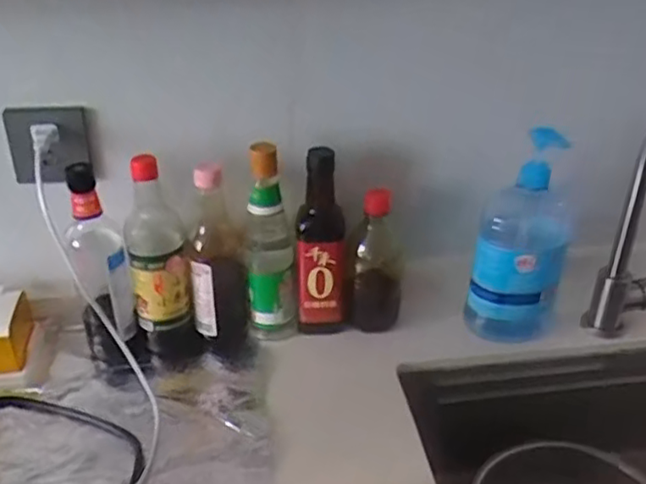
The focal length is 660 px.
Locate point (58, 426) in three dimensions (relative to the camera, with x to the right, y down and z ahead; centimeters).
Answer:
(-29.3, 20.4, 73.8)

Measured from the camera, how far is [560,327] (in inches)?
34.66

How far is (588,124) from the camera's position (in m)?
0.71

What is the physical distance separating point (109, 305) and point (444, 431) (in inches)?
18.66

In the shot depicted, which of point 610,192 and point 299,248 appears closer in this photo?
point 299,248

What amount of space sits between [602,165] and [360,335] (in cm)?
38.0

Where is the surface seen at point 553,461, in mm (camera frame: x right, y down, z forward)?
(305, 291, 881)

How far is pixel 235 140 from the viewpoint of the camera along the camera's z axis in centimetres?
94.7

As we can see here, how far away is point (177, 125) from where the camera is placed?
1000 mm

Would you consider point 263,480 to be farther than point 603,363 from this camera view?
No

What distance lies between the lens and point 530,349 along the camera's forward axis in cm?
86.4

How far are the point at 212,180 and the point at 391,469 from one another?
1.274 ft

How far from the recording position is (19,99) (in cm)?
105.7

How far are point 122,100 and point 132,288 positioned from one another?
0.35 metres

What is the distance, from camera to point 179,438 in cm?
72.6

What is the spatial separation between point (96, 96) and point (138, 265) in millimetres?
380

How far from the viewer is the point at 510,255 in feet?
2.62

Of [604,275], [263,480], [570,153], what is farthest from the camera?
[604,275]

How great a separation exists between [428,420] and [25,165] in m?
0.60

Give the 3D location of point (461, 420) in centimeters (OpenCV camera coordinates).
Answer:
(18.8, 24.3, 90.5)

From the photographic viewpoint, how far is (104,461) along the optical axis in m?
0.69

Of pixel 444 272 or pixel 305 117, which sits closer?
pixel 305 117

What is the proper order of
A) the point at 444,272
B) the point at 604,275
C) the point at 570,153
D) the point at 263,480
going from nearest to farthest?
the point at 263,480
the point at 570,153
the point at 604,275
the point at 444,272
